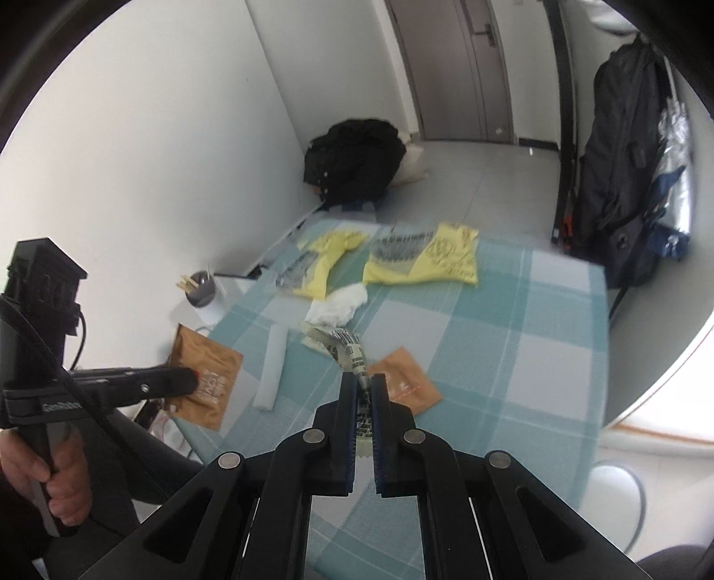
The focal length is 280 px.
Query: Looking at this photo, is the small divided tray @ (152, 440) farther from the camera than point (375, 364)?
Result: can't see any small divided tray
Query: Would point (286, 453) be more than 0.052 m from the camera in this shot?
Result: yep
